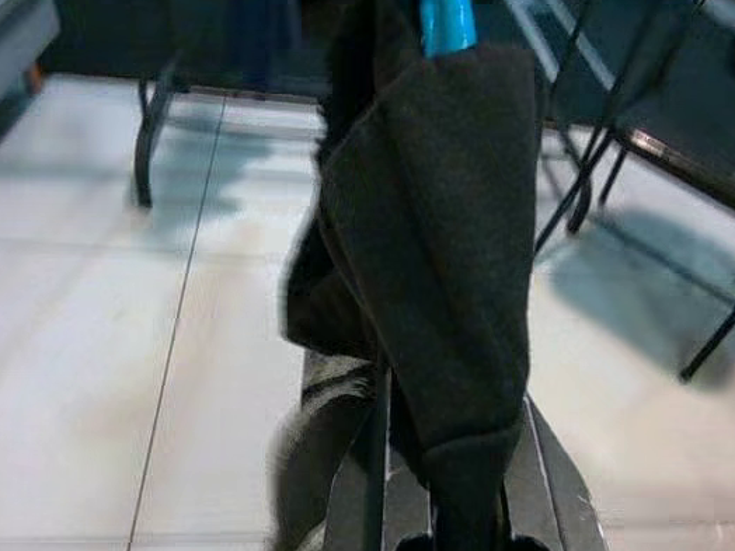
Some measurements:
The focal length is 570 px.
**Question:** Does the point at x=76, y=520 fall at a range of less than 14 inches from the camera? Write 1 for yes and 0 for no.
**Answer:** 0

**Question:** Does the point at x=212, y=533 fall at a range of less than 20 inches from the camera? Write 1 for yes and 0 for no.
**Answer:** 0

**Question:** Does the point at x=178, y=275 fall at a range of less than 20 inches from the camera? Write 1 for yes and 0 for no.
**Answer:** 0

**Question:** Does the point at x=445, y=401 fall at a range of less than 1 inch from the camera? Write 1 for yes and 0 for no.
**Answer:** 0

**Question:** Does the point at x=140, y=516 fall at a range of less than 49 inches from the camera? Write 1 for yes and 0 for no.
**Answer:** 1

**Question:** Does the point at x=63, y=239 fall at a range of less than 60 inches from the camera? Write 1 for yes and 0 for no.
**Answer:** 1

